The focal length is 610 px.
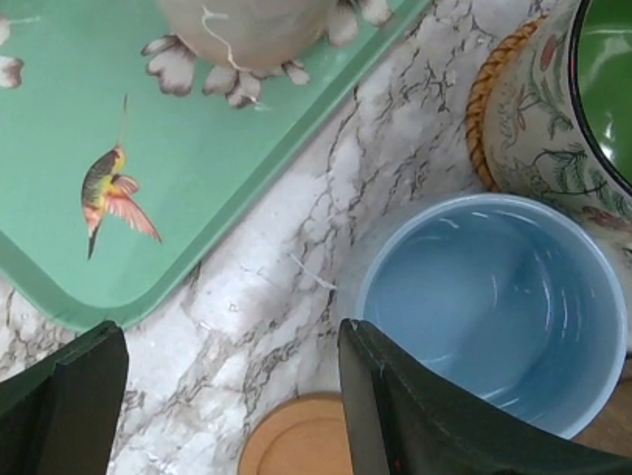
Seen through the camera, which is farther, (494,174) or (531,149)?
(494,174)

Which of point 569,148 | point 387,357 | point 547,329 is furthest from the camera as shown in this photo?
point 547,329

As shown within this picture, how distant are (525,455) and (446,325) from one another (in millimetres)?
228

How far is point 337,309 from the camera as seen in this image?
300 millimetres

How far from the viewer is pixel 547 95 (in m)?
0.202

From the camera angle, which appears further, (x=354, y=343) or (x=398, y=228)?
(x=398, y=228)

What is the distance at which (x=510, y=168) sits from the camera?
0.854 feet

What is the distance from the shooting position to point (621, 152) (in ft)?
0.939

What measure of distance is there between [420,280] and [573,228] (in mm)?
94

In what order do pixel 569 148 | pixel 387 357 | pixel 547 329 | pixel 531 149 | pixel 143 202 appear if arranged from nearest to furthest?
pixel 387 357 → pixel 569 148 → pixel 531 149 → pixel 547 329 → pixel 143 202

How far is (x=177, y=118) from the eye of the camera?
30.4cm

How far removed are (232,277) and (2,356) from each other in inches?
5.24

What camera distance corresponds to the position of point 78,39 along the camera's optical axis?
306 millimetres

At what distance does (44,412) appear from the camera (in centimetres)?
8.8

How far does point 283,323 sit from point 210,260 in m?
0.049

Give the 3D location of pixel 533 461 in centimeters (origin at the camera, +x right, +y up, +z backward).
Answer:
(2.3, -2.4, -6.6)

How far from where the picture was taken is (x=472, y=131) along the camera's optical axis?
298 millimetres

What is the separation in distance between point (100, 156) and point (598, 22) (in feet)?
0.780

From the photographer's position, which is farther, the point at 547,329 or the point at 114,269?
the point at 114,269

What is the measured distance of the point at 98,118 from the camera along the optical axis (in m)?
0.306

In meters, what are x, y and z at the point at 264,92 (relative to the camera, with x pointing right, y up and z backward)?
(-0.026, 0.072, -0.303)

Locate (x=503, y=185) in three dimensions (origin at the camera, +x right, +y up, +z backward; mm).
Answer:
(84, 23, -283)

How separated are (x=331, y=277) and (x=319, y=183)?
0.153 ft
